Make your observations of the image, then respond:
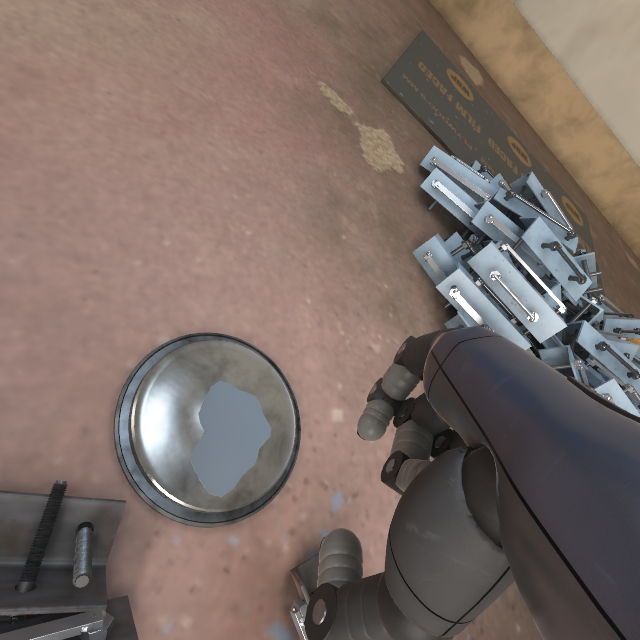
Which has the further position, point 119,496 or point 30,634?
point 119,496

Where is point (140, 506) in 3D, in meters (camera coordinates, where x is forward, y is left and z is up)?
(0.259, 0.118, -0.123)

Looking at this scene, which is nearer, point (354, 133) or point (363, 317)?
point (363, 317)

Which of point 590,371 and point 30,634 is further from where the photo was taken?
point 590,371

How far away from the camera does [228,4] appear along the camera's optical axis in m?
0.59

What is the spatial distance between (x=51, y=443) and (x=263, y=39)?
0.63 m

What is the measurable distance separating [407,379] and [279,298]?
24.1cm

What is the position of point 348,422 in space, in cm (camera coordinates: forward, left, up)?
(38.7, -2.8, -10.1)

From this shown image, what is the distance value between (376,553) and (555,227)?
0.57m

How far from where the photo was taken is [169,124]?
41.7 centimetres

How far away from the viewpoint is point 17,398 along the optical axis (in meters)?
0.24

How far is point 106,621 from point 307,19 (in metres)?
0.89

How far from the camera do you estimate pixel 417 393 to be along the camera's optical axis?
0.46 m

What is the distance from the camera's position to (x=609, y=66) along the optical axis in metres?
1.27

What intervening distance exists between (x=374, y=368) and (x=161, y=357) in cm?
23.0

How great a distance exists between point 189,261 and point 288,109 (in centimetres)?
32.8

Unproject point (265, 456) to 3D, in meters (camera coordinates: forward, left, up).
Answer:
(0.311, 0.043, -0.108)

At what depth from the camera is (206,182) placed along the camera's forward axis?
16.24 inches

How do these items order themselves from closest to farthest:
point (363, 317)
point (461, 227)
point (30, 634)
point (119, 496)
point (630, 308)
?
point (30, 634) < point (119, 496) < point (363, 317) < point (461, 227) < point (630, 308)

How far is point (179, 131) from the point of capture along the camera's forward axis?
421mm

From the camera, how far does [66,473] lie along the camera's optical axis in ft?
0.80

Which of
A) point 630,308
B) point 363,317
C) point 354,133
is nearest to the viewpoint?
point 363,317

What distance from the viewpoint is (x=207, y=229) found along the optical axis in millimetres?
387
